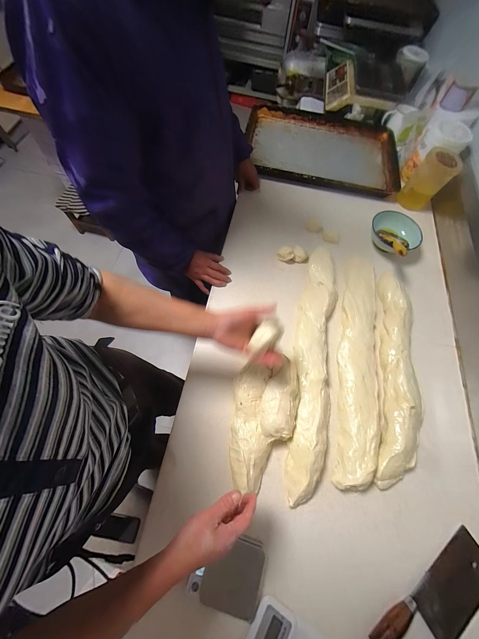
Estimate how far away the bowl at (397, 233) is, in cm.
79.1
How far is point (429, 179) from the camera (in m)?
0.778
